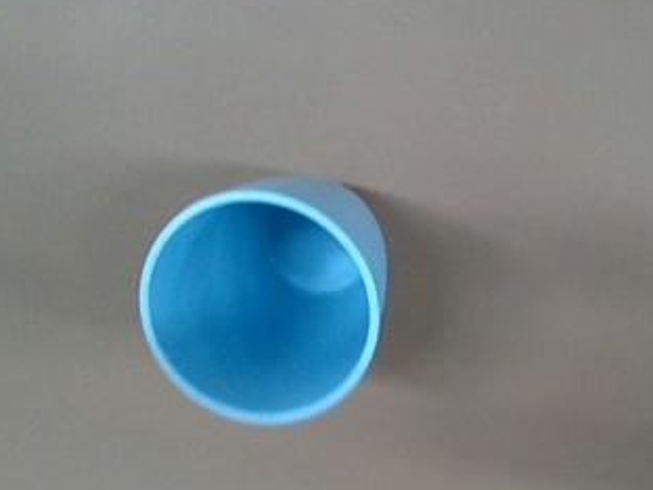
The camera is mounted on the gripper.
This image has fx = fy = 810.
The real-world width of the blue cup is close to 3 inches.
